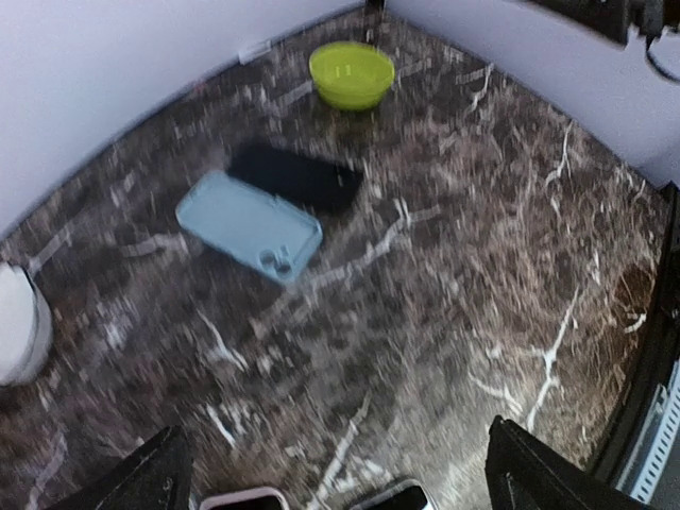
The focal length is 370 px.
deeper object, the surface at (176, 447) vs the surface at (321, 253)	The surface at (321, 253).
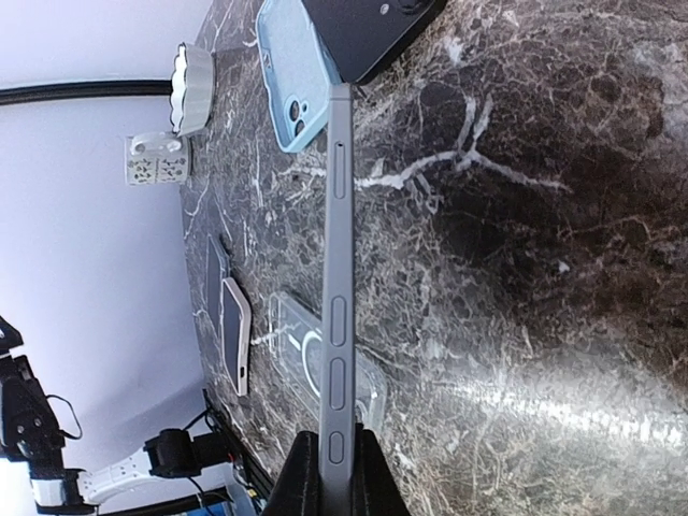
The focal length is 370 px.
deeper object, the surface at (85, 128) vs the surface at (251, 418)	The surface at (85, 128).
